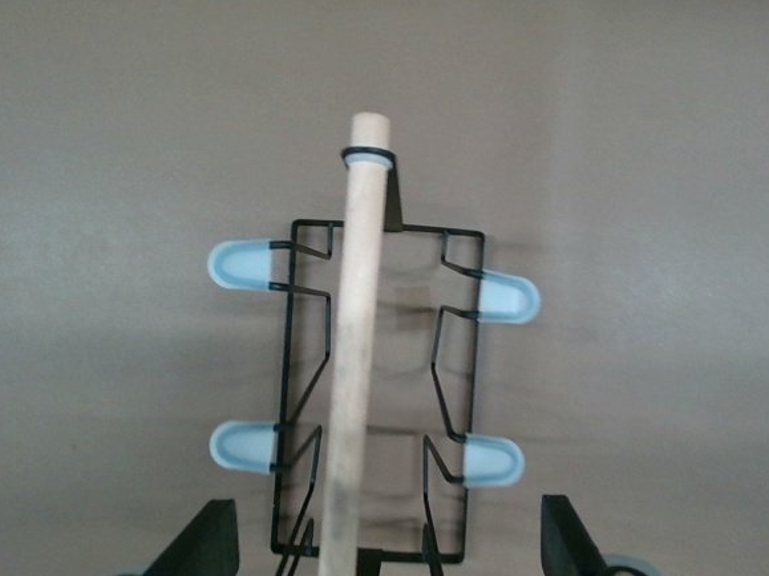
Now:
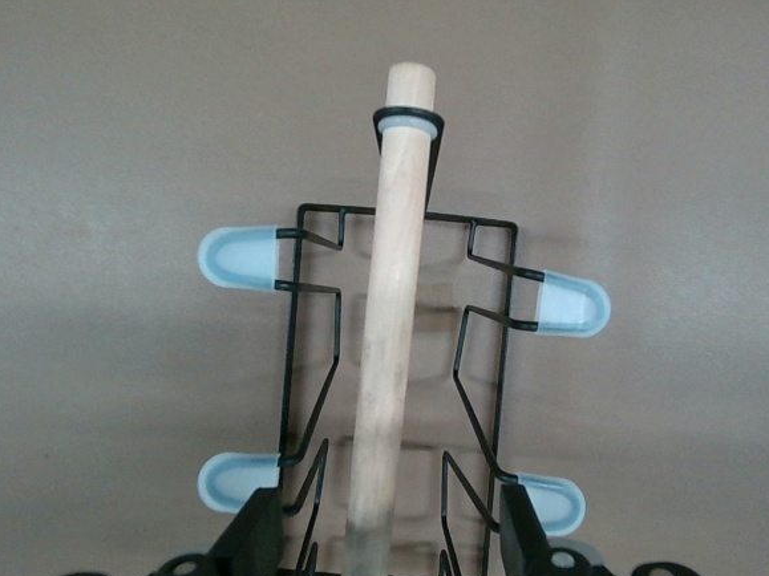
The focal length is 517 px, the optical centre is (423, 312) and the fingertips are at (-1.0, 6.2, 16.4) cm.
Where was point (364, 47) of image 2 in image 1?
[347, 81]
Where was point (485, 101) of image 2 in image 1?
[454, 126]
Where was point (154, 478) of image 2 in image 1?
[168, 464]
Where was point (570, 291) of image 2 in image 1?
[506, 286]
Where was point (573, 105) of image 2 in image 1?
[532, 127]
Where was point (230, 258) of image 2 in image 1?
[233, 264]
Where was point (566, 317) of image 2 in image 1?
[503, 307]
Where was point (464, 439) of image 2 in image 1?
[441, 426]
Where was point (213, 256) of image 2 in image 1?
[219, 263]
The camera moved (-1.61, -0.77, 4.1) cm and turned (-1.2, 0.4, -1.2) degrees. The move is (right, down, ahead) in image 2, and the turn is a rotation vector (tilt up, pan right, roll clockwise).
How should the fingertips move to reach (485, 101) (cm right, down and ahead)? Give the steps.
Match in image 1: (454, 126)
Lens distortion: small
Without the rotation = (454, 126) rotated by (1.2, -0.4, 1.2) degrees = (455, 114)
Shift in x = 455 − 485 = -30 px
Pixels from centre = 455 − 423 = 32 px
Depth = (focal length × move right − pixels from centre × move ahead) / shift = (517 × (-1.61) − 32 × 4.1) / (-30) = (-832.37 − 131.2) / (-30) = -963.57 / (-30) = 32.1 cm
Right of the camera = (x − centre x) × depth / focal length = (485 − 423) × 32.1 / 517 = 3.8 cm
Down from the camera = (y − centre y) × depth / focal length = (101 − 312) × 32.1 / 517 = -13.1 cm
Offset = (right, down, depth) − fingertips = (3.8, -13.1, 32.1) − (-1.0, 6.2, 16.4) = (4.8, -19.3, 15.7) cm
Would the fingertips close on that exact spot? no
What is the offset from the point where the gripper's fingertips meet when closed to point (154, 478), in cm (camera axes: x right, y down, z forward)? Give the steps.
Match in image 1: (168, 464)
Lens distortion: small
Without the rotation = (168, 464) rotated by (1.2, -0.4, 1.2) degrees = (162, 447)
Shift in y = 447 − 478 = -31 px
Pixels from centre = 447 − 312 = 135 px
Depth = (focal length × move down − pixels from centre × move ahead) / shift = (517 × (-0.77) − 135 × 4.1) / (-31) = (-398.09 − 553.5) / (-31) = -951.59 / (-31) = 30.7 cm
Right of the camera ≈ -16.2 cm
Down from the camera ≈ 10.0 cm
Offset = (right, down, depth) − fingertips = (-16.2, 10.0, 30.7) − (-1.0, 6.2, 16.4) = (-15.2, 3.8, 14.3) cm
Would the fingertips close on that exact spot? no
